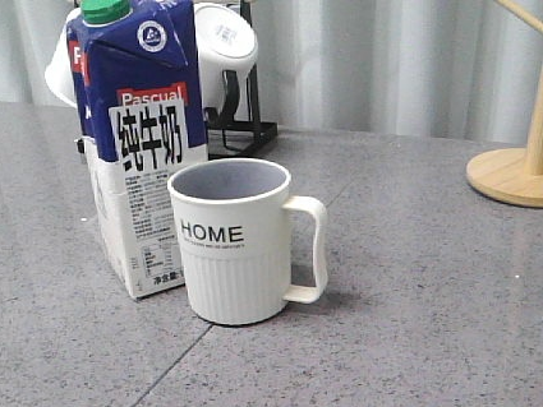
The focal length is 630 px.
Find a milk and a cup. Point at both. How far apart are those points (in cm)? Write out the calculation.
Milk: pixel (141, 142), depth ≈ 41.9 cm
Cup: pixel (237, 240), depth ≈ 40.4 cm
Difference across the image ≈ 9.3 cm
Depth difference = 41.9 − 40.4 = 1.5 cm
Distance = √(difference across the image² + depth difference²) = √(9.3² + 1.5²) = 9.4 cm
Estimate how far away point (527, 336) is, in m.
0.417
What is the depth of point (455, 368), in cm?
39.1
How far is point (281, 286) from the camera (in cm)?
44.1
